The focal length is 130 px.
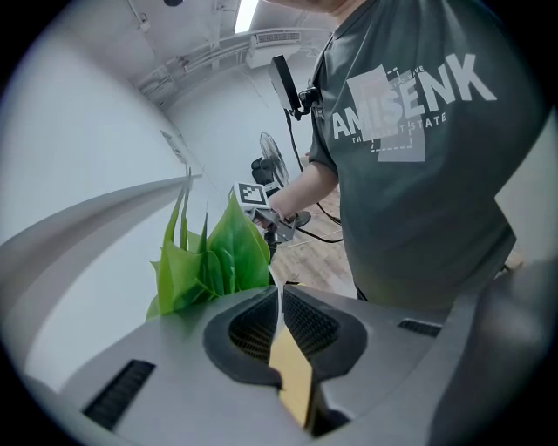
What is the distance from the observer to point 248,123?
2.19 meters

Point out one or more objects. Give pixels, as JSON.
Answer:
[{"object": "leaves", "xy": [213, 257]}]

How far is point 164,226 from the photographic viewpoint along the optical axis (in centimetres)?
77.4

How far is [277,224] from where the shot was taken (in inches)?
10.67

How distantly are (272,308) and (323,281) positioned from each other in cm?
128.7

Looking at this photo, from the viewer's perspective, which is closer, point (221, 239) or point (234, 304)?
point (234, 304)

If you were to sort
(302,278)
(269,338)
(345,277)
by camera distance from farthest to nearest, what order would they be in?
(302,278) > (345,277) > (269,338)

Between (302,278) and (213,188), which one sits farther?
(213,188)

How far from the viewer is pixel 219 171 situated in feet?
7.61

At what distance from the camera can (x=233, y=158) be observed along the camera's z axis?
2328 mm

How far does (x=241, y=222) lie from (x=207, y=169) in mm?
2736

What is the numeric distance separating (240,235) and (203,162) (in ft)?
9.12

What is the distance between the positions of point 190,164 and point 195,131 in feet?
2.77

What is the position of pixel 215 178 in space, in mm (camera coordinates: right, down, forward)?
(-1244, -878, 2343)

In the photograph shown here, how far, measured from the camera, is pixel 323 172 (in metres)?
0.30

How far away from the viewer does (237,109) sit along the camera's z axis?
2.03 metres

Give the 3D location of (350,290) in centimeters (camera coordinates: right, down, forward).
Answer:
(61.7, 59.4, 99.7)

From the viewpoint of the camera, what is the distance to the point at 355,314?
5.1 centimetres
